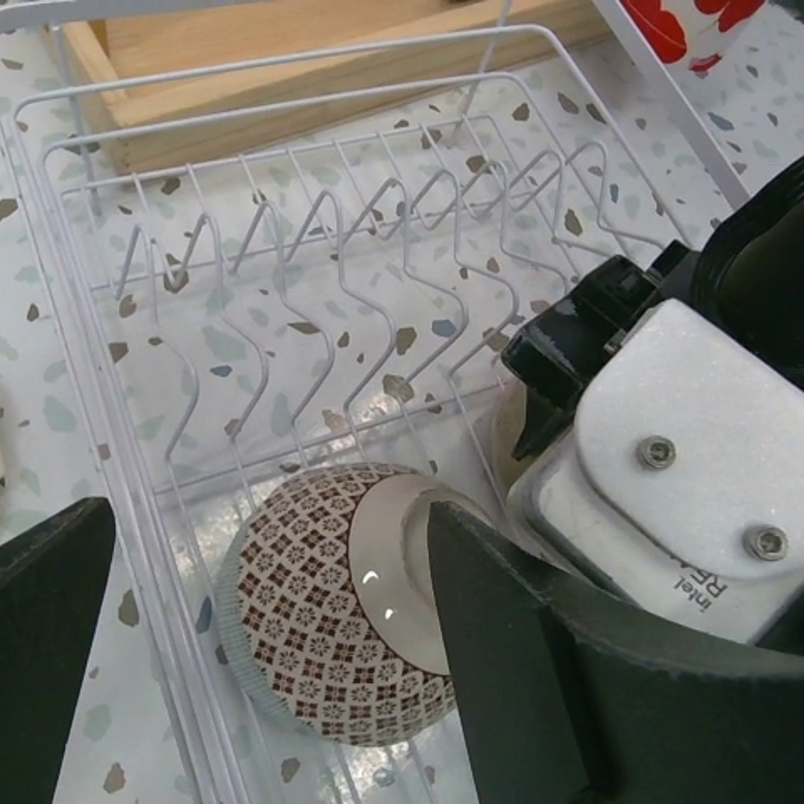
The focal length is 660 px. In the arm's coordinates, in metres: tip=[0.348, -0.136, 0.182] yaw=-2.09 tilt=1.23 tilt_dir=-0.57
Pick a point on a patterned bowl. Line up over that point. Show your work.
Patterned bowl: at (325, 607)
Where the gripper would land: (243, 577)
Error right in the image ≈ 0.028 m
Error up in the image ≈ -0.012 m
Image right, in the arm's axes = (cos(yaw), sin(yaw)) = (cos(-2.09), sin(-2.09)) = (-0.496, -0.868)
Image up, in the arm's axes = (-sin(yaw), cos(yaw)) = (0.868, -0.496)
Move = error right × image right + error up × image up = 0.028 × (-0.496, -0.868) + (-0.012) × (0.868, -0.496) = (-0.024, -0.018) m
Goal = tip + move = (0.348, -0.136) + (-0.024, -0.018) = (0.324, -0.154) m
Length of the move = √((-0.024)² + (-0.018)²) = 0.030 m
Lined up already (within 0.02 m)? 0.030 ≥ 0.02, so no
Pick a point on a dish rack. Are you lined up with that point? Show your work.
Dish rack: at (315, 310)
Where the gripper would land: (243, 577)
Error right in the image ≈ 0.038 m
Error up in the image ≈ 0.157 m
Image right, in the arm's axes = (cos(yaw), sin(yaw)) = (cos(-2.09), sin(-2.09)) = (-0.496, -0.868)
Image up, in the arm's axes = (-sin(yaw), cos(yaw)) = (0.868, -0.496)
Move = error right × image right + error up × image up = 0.038 × (-0.496, -0.868) + 0.157 × (0.868, -0.496) = (0.117, -0.111) m
Goal = tip + move = (0.348, -0.136) + (0.117, -0.111) = (0.465, -0.247) m
Length of the move = √(0.117² + (-0.111)²) = 0.161 m
Lined up (within 0.02 m)? 0.161 ≥ 0.02, so no
